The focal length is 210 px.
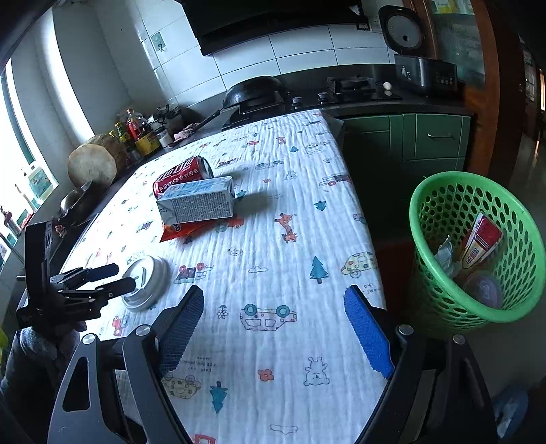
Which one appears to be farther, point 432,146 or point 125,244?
point 432,146

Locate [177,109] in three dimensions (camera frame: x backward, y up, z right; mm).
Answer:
(-971, 712, -546)

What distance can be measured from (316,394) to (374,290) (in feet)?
0.344

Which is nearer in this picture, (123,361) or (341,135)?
(123,361)

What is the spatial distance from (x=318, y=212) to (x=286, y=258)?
78mm

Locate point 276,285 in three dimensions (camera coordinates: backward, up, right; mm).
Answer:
(-206, -53, 4)

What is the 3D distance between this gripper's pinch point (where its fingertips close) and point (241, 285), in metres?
0.096

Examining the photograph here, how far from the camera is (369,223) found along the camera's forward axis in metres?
0.996

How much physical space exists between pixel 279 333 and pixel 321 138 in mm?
387

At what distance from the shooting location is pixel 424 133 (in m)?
0.604

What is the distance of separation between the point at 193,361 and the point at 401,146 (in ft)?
2.964

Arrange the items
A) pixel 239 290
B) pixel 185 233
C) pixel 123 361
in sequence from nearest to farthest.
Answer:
1. pixel 123 361
2. pixel 239 290
3. pixel 185 233

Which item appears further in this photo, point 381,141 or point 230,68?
point 230,68

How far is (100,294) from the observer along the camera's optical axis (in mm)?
160

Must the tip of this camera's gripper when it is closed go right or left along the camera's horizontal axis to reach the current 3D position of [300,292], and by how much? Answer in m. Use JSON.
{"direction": "right", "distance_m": 0.025}

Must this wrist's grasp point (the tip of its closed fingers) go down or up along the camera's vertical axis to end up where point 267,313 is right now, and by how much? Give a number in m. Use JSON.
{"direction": "down", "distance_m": 0.039}

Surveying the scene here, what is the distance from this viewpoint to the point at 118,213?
0.491 metres

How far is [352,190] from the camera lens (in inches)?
10.77

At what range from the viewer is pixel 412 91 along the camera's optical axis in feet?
2.122

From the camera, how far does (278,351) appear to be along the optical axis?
15.9 centimetres

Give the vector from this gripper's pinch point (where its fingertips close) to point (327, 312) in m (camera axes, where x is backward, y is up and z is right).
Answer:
(-0.042, -0.034, 0.047)

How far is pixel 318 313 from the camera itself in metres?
0.173

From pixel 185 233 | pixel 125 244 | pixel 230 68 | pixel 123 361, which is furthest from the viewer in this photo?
pixel 230 68

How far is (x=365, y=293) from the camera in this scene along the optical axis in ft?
0.564

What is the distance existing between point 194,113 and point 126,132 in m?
0.436

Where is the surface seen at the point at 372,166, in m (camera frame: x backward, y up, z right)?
(-0.754, 0.269, 0.405)

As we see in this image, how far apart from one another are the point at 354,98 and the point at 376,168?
11.77 inches
